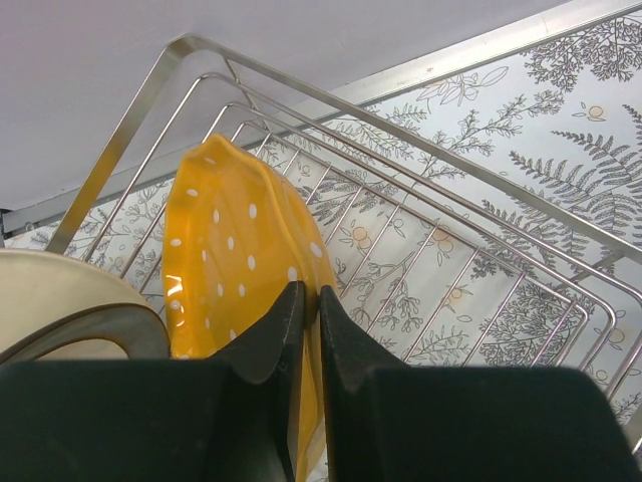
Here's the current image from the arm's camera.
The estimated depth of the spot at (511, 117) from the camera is 26.9cm.
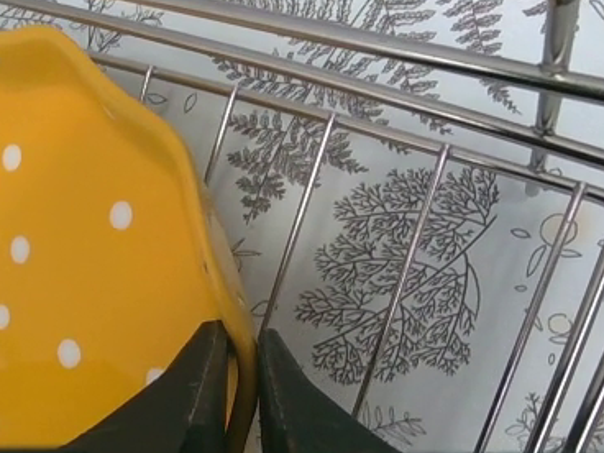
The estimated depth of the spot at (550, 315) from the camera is 18.1cm.
